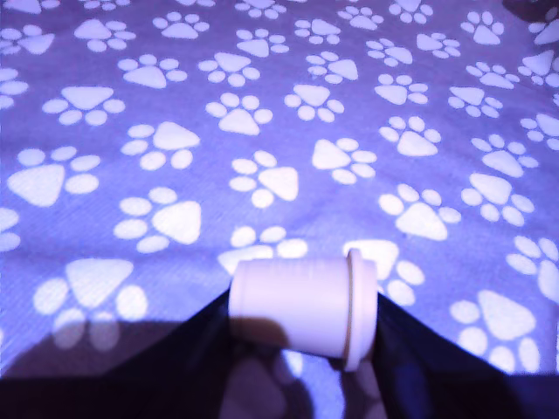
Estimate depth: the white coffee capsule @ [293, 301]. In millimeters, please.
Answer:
111 millimeters
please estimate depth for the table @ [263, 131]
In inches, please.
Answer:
7.6 inches
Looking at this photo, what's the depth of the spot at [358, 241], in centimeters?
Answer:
15.8 centimeters
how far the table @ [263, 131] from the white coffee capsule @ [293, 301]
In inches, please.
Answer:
4.2 inches
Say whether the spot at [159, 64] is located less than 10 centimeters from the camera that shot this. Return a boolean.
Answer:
false
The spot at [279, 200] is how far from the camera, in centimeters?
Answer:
16.6 centimeters
